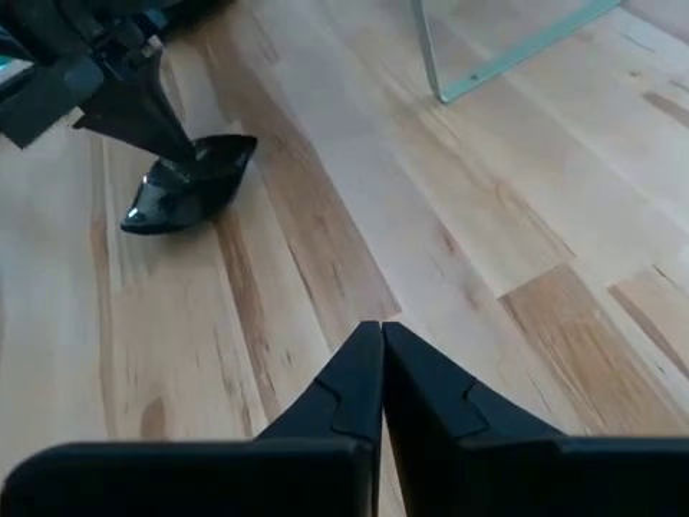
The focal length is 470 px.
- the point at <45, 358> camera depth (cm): 31
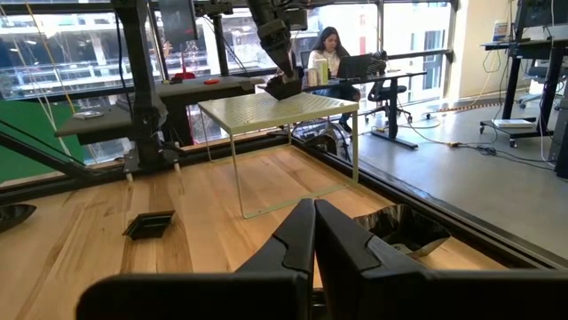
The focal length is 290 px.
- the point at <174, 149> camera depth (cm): 74
